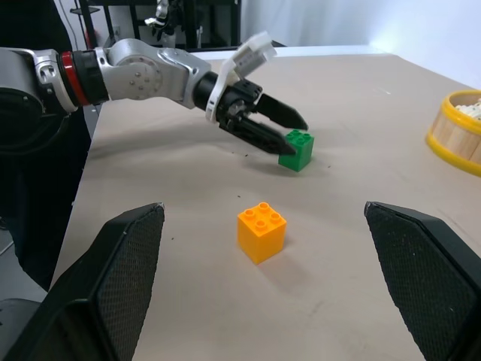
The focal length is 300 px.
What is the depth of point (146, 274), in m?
0.084
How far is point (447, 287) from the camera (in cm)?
6.3
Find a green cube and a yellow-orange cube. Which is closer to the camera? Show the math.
Green cube: at (299, 148), depth ≈ 35.6 cm
Yellow-orange cube: at (261, 232), depth ≈ 24.2 cm
Compare the depths: 24.2 < 35.6
Answer: yellow-orange cube
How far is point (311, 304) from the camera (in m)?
0.237
